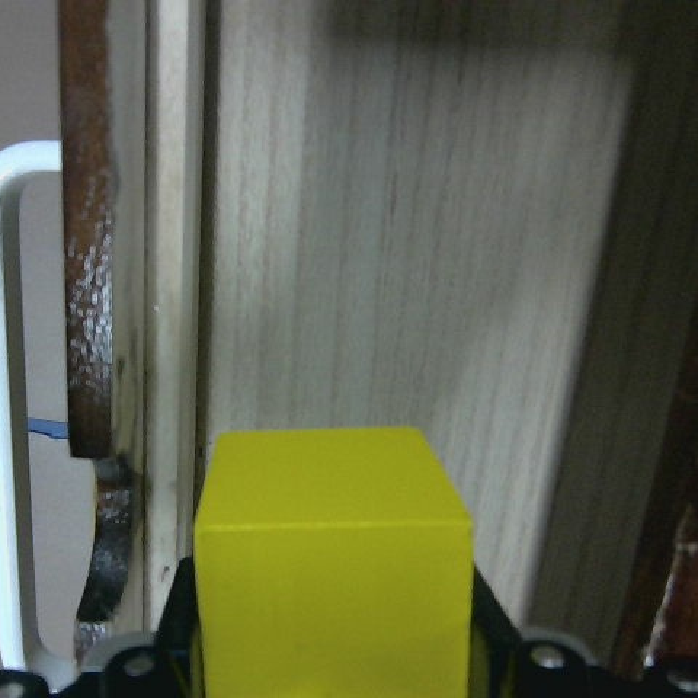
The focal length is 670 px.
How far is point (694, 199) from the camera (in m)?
0.20
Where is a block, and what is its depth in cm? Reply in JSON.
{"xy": [333, 531], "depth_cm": 12.5}
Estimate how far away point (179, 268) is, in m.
0.16
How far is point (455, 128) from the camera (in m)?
0.19
